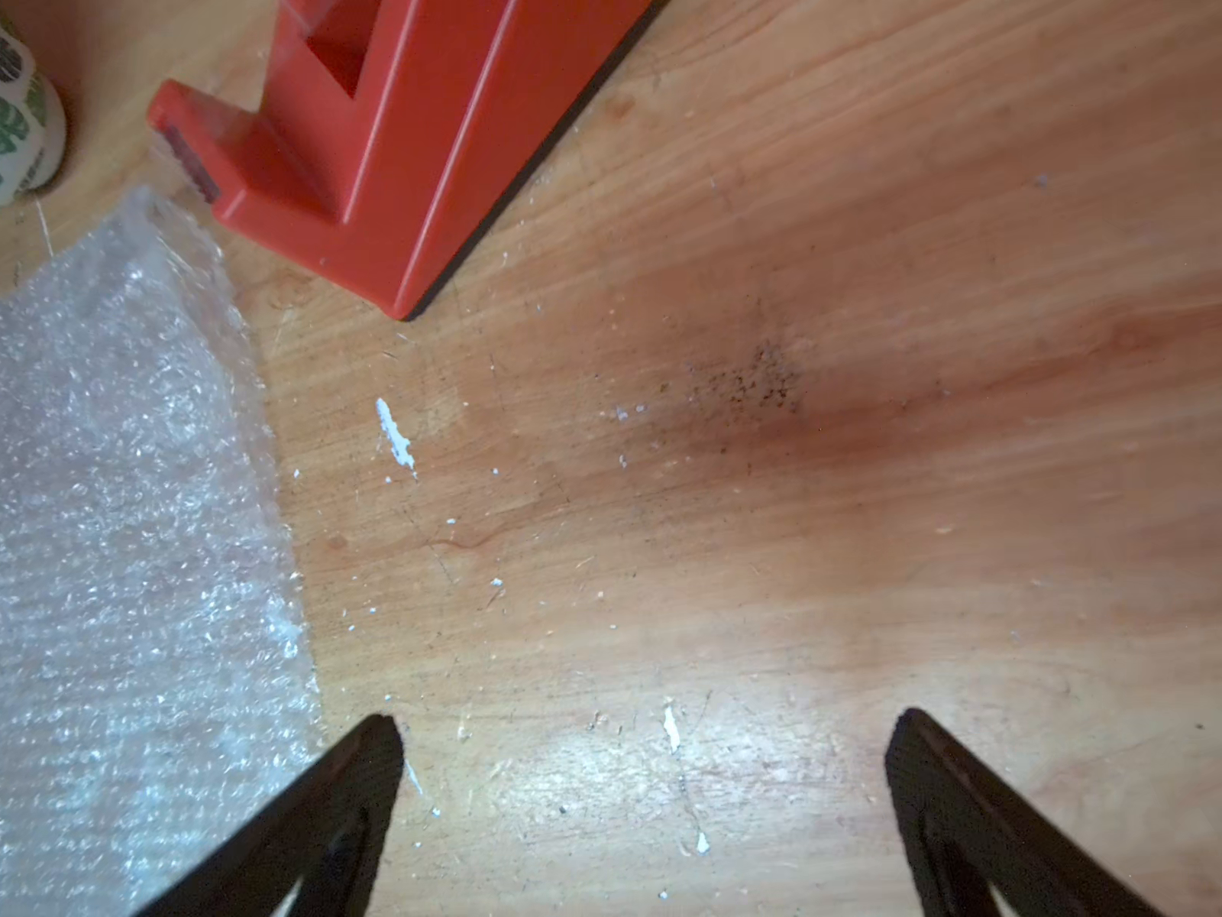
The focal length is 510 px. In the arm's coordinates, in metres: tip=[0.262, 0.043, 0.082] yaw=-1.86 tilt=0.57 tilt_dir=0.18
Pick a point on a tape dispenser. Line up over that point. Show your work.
Tape dispenser: pixel (406, 160)
Where the gripper would land: (712, 632)
Offset right in the picture: about -0.081 m
Offset up in the picture: about 0.129 m
Picture right, in the arm's axes = (cos(yaw), sin(yaw)) = (cos(-1.86), sin(-1.86)) = (-0.285, -0.958)
Picture up, in the arm's axes = (-sin(yaw), cos(yaw)) = (0.958, -0.285)
Move = offset right * picture right + offset up * picture up = -0.081 * (-0.285, -0.958) + 0.129 * (0.958, -0.285) = (0.147, 0.041) m
Target = tip + move = (0.262, 0.043) + (0.147, 0.041) = (0.409, 0.084) m
Length of the move = sqrt(0.147^2 + 0.041^2) = 0.153 m
Lined up already (within 0.02 m)? 0.153 >= 0.02, so no
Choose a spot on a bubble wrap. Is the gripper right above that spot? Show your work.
Bubble wrap: pixel (89, 516)
Where the gripper would land: (712, 632)
Offset right in the picture: about -0.295 m
Offset up in the picture: about 0.025 m
Picture right, in the arm's axes = (cos(yaw), sin(yaw)) = (cos(-1.86), sin(-1.86)) = (-0.285, -0.958)
Picture up, in the arm's axes = (-sin(yaw), cos(yaw)) = (0.958, -0.285)
Move = offset right * picture right + offset up * picture up = -0.295 * (-0.285, -0.958) + 0.025 * (0.958, -0.285) = (0.108, 0.275) m
Target = tip + move = (0.262, 0.043) + (0.108, 0.275) = (0.370, 0.318) m
Length of the move = sqrt(0.108^2 + 0.275^2) = 0.295 m
Lined up (within 0.02 m)? 0.295 >= 0.02, so no
